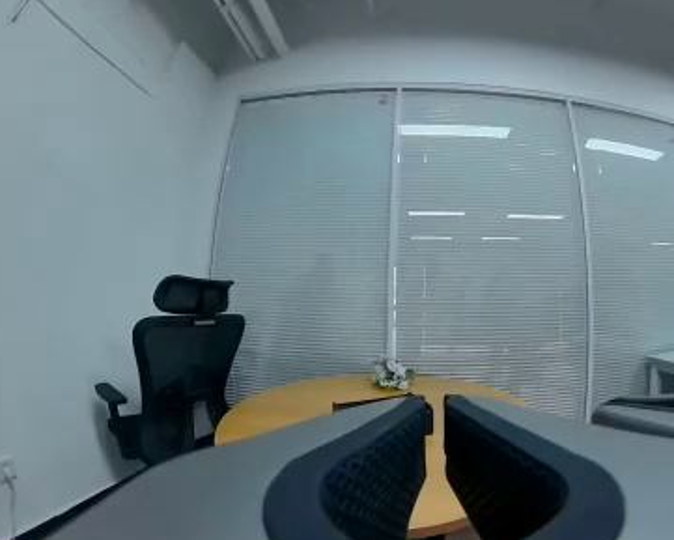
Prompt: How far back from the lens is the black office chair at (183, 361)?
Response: 1.097 m

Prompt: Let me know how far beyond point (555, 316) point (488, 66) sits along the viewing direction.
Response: 0.220 m

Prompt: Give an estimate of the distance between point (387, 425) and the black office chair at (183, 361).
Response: 1.225 m

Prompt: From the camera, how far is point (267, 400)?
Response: 0.928 m

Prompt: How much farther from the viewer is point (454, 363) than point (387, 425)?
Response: 1.139 m

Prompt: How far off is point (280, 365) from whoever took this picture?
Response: 1.473 m

